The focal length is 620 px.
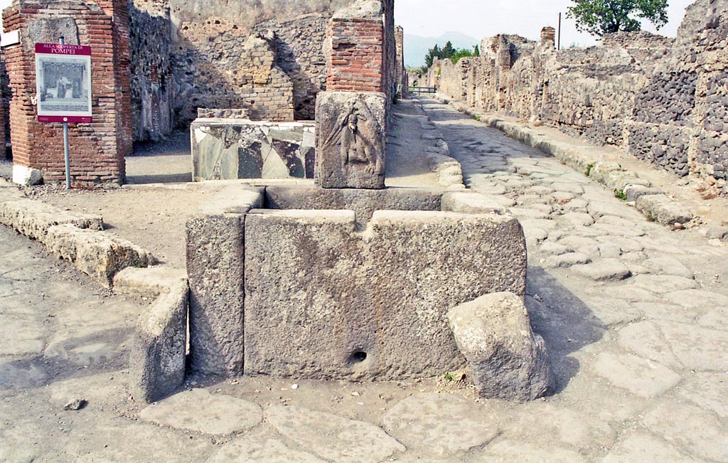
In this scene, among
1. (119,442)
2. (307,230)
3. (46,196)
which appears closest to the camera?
(119,442)

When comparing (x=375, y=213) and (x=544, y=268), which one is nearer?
(x=375, y=213)

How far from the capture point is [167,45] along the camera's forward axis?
13.6 metres

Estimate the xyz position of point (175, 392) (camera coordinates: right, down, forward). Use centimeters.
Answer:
(-88, 76, 292)

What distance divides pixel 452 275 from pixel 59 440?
1.85 m

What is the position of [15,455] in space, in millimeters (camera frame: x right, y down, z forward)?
(-1338, 861, 2396)

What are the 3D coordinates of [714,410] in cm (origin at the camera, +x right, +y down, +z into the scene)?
(157, 81, 280)

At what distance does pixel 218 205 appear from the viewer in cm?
314

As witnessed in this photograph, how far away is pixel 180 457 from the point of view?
7.93 ft

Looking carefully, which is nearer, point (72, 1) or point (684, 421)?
point (684, 421)

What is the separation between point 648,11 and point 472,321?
1595 inches

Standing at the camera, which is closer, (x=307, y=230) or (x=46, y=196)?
(x=307, y=230)

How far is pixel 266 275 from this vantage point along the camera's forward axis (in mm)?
2984

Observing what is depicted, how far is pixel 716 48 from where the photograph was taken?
7594 mm

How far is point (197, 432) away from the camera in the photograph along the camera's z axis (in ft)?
8.49

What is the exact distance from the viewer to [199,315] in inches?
119

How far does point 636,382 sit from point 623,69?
10.4 metres

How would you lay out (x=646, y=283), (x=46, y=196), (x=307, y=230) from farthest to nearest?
1. (x=46, y=196)
2. (x=646, y=283)
3. (x=307, y=230)

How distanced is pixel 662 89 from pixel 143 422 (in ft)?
29.3

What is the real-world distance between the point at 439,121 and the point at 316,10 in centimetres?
638

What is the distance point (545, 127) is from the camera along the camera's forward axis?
51.7 ft

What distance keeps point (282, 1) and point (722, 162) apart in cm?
968

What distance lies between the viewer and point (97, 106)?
7.70m
